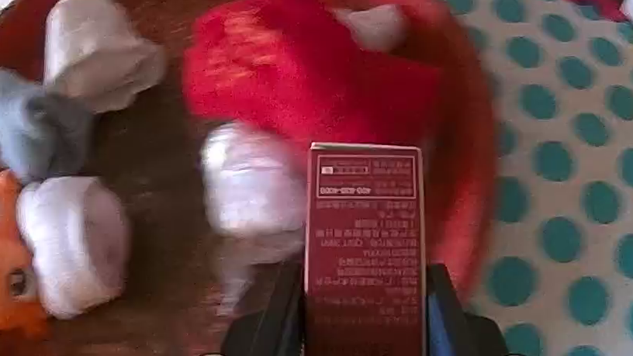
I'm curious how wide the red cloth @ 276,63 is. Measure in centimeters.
The red cloth @ 276,63: about 4.8 centimeters.
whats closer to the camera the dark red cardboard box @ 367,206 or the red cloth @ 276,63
That's the dark red cardboard box.
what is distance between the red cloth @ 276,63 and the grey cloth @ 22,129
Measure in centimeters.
About 14.5 centimeters, straight-line.
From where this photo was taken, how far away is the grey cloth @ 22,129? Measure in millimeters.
Approximately 192 millimeters.
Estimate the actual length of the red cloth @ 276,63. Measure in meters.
Estimated 0.101 meters.
